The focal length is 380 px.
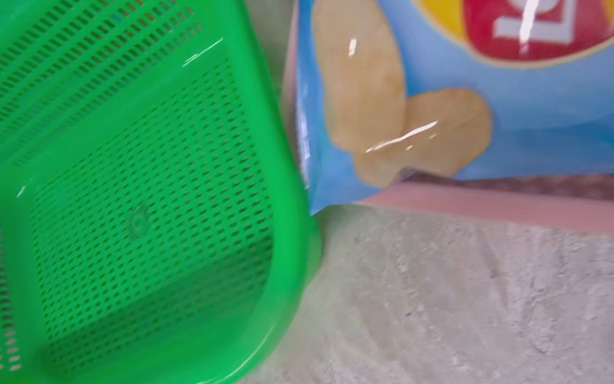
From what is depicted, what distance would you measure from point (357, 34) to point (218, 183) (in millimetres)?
218

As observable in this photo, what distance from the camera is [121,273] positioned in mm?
359

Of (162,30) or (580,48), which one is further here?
(162,30)

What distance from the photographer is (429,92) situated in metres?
0.112

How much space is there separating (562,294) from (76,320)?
1.320ft

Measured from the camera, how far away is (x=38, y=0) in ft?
0.928

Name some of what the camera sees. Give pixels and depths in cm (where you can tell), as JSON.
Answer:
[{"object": "blue bag", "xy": [598, 37], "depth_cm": 9.1}, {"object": "pink tray", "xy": [598, 218]}]

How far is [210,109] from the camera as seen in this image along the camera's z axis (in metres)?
0.332

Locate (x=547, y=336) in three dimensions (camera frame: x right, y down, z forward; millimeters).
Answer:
(132, 74, 187)

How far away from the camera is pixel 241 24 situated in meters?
0.194

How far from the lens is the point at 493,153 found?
114 mm

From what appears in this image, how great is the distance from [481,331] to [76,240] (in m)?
0.369

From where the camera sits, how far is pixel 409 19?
4.31 inches

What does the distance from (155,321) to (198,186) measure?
110 millimetres

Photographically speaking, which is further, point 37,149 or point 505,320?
point 37,149

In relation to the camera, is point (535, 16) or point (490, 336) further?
point (490, 336)

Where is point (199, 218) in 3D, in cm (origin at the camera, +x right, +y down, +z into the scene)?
(-8.3, 2.2, 32.2)

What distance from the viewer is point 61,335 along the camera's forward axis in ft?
1.272
